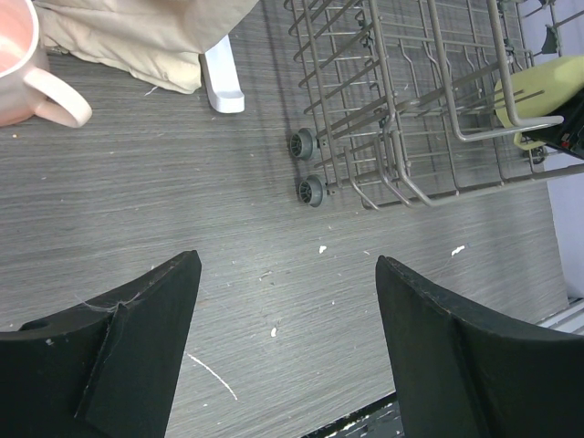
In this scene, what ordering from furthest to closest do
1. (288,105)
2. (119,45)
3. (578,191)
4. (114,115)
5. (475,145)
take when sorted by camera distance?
1. (578,191)
2. (475,145)
3. (288,105)
4. (114,115)
5. (119,45)

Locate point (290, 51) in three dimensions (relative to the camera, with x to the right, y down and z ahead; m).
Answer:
(-0.002, -0.198, 0.416)

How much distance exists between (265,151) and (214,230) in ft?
0.338

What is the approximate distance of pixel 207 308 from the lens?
341 millimetres

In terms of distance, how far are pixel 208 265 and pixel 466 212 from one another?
39.9 centimetres

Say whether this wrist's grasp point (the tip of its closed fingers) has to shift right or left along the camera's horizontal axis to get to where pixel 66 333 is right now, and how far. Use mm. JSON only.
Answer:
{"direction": "left", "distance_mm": 40}

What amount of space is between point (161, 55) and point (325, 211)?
229mm

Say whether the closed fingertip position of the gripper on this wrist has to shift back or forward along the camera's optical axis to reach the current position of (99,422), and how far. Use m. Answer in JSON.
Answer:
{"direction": "back", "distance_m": 0.073}

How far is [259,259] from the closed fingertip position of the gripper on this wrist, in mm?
225

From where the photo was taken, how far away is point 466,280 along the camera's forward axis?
1.707ft

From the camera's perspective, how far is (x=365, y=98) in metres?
0.464

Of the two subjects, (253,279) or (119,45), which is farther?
(253,279)

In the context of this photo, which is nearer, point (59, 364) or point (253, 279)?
point (59, 364)

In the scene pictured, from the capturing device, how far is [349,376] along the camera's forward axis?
16.06 inches

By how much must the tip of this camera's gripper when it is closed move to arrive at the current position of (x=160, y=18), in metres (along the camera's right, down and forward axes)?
(-0.088, -0.154, 0.091)

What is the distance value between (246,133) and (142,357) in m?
0.312

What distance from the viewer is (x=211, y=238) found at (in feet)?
1.148

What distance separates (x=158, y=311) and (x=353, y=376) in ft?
1.181

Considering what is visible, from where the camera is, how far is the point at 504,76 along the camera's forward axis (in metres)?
0.200

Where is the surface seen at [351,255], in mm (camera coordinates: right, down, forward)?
(71, 43, 427)

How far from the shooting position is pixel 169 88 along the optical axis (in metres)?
0.336

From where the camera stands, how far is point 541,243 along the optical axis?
626mm

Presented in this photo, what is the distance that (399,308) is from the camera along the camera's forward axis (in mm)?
119

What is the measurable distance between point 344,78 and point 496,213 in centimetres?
33.7

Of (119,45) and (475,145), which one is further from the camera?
(475,145)

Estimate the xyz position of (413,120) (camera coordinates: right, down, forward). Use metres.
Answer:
(0.172, -0.140, 0.502)

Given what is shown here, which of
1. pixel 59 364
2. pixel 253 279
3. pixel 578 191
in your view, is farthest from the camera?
pixel 578 191
